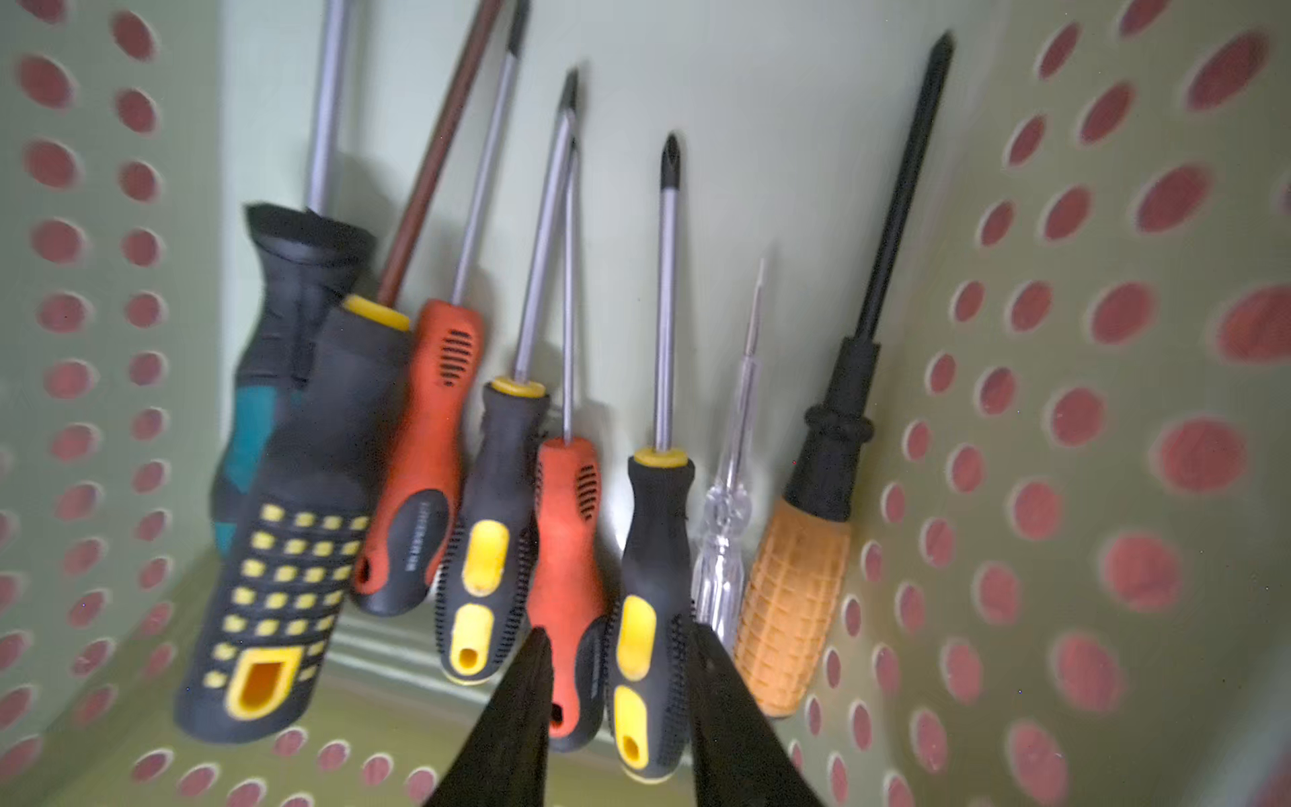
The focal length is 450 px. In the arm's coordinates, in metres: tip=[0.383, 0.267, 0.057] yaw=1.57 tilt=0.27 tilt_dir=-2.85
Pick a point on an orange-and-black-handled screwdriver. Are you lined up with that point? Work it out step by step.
Orange-and-black-handled screwdriver: pixel (567, 595)
Where the gripper would land: (640, 588)
Offset right in the image ≈ -0.020 m
Offset up in the image ≈ -0.005 m
Image right, in the arm's axes = (cos(yaw), sin(yaw)) = (cos(1.57), sin(1.57)) = (0.001, 1.000)
Image up, in the arm's axes = (-sin(yaw), cos(yaw)) = (-1.000, 0.001)
Move = offset right × image right + offset up × image up = -0.020 × (0.001, 1.000) + (-0.005) × (-1.000, 0.001) = (0.005, -0.020) m
Target = tip + move = (0.383, 0.267) + (0.005, -0.020) = (0.388, 0.247) m
Length of the move = √(0.005² + (-0.020)²) = 0.021 m
Lined up (within 0.02 m)? 0.021 ≥ 0.02, so no
